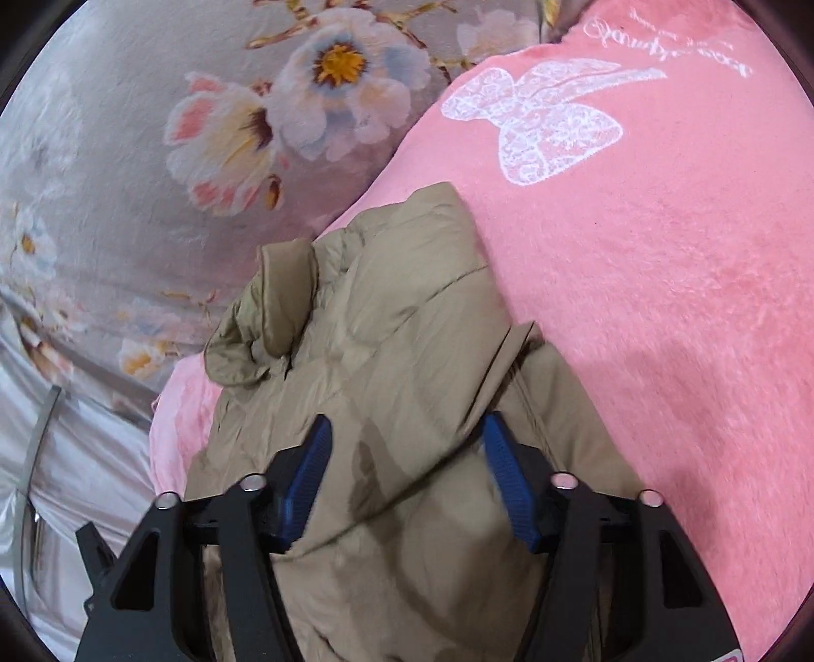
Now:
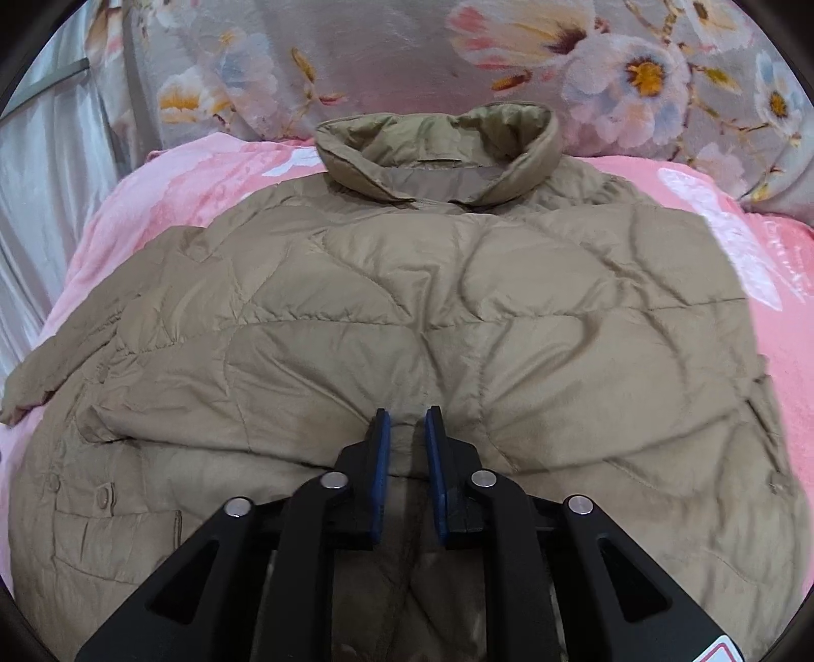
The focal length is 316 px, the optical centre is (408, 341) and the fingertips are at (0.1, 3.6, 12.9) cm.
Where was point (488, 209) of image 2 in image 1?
[296, 348]
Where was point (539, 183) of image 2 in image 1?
[313, 290]
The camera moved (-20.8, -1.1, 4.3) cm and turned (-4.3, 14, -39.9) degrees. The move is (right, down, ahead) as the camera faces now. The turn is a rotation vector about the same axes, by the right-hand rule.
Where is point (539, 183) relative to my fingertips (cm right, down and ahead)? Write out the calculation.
Match in image 1: (313, 290)
Lens distortion: too large to triangulate
Depth by eye ≈ 21.7 cm
Right of the camera ≈ 10.6 cm
Down from the camera ≈ -12.9 cm
Offset = (right, down, depth) − fingertips = (10.6, -12.9, 21.7) − (0.1, 3.6, 12.9) = (10.5, -16.5, 8.8) cm
Between the fingers? no
